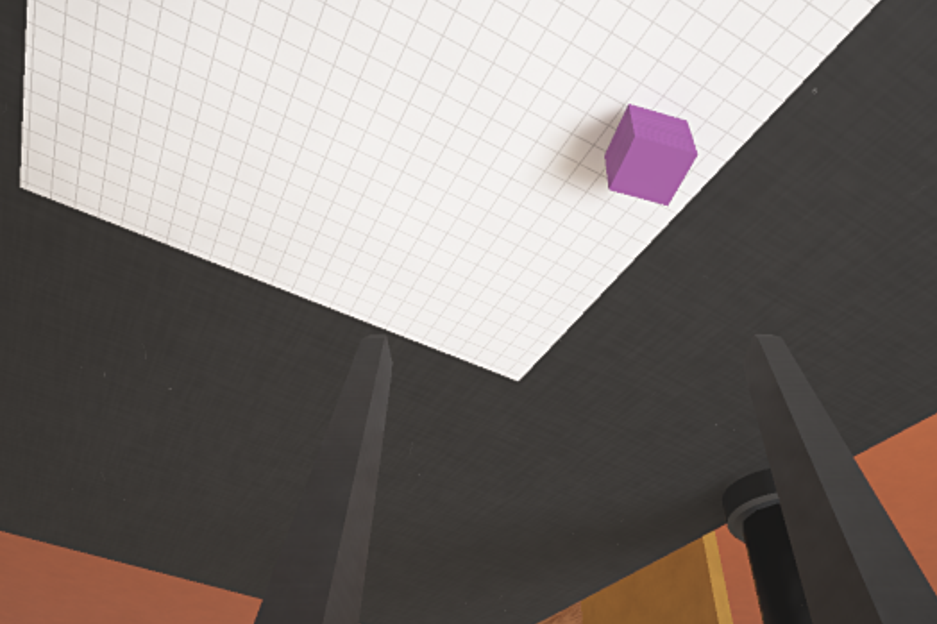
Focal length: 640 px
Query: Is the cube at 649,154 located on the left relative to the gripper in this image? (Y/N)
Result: N.
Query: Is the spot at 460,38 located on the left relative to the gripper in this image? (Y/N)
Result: Y.
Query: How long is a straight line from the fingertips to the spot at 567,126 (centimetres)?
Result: About 19.1 cm.
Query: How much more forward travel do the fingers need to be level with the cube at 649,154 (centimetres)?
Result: About 14.9 cm.
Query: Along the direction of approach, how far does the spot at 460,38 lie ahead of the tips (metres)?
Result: About 0.182 m.
